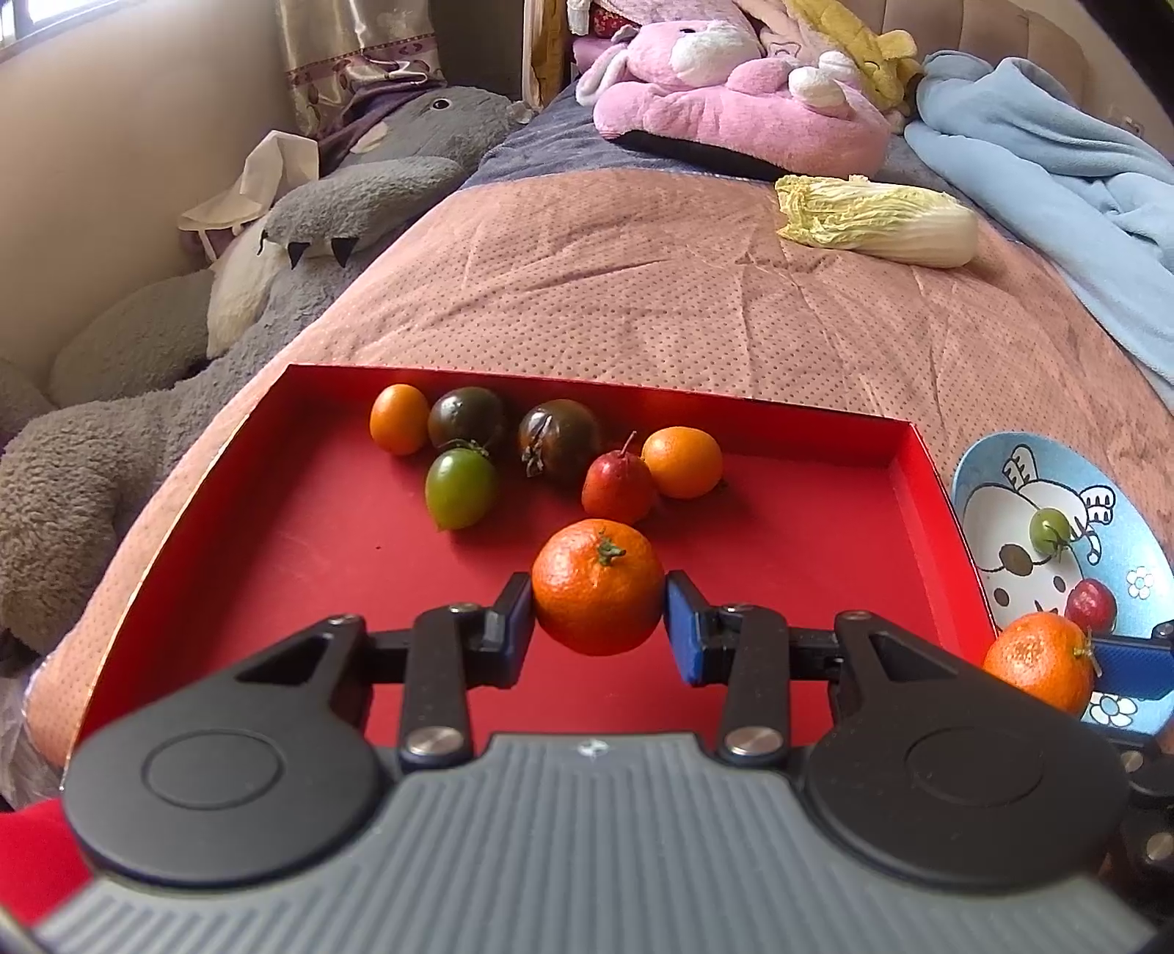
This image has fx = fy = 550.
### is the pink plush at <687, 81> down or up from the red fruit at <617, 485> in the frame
Up.

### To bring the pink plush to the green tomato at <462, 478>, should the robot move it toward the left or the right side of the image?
Left.

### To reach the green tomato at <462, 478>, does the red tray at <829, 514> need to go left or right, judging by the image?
Left.

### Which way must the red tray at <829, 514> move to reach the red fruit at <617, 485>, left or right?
Left.

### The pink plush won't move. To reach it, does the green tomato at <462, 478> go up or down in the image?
Up.

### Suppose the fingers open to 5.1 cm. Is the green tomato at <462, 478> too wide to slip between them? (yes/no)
No.

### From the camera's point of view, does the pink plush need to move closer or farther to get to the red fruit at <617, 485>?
Closer.

